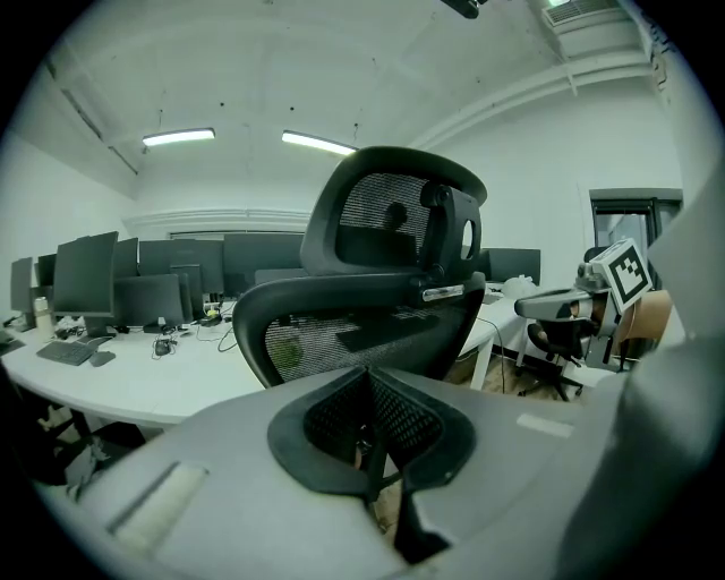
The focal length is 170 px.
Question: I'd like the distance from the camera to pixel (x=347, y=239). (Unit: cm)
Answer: In this image, the depth of pixel (x=347, y=239) is roughly 21 cm.

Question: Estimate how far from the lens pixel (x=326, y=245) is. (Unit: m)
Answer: In camera coordinates, pixel (x=326, y=245) has a depth of 0.21 m.

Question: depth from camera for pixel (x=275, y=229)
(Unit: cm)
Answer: The distance from the camera to pixel (x=275, y=229) is 276 cm.

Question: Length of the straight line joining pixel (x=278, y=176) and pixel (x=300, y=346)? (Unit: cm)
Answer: From pixel (x=278, y=176) to pixel (x=300, y=346) it is 322 cm.

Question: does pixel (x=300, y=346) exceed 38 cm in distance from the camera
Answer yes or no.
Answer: No.

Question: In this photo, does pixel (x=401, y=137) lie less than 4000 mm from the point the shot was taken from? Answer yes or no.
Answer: Yes.

